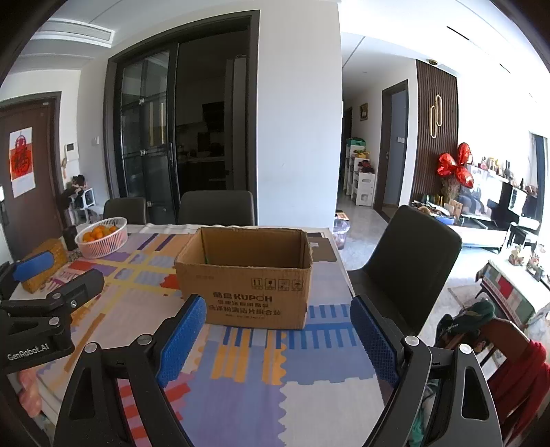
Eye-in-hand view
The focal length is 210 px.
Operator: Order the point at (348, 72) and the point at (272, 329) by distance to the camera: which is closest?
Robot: point at (272, 329)
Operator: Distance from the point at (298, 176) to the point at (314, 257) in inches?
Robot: 39.0
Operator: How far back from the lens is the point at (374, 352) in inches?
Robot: 3.1
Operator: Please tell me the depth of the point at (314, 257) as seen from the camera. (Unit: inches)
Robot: 25.4
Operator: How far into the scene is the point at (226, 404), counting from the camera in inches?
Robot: 9.5
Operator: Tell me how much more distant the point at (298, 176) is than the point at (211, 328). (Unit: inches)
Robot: 43.8
